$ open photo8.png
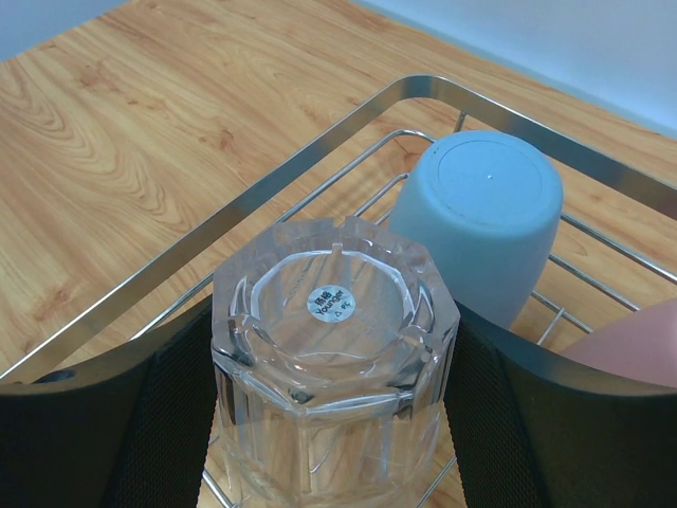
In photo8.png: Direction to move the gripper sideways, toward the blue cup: right.
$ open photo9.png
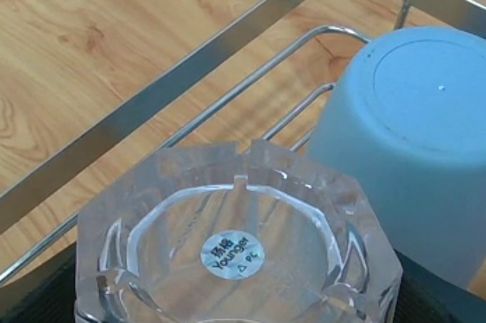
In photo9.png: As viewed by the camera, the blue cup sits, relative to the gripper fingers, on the right.
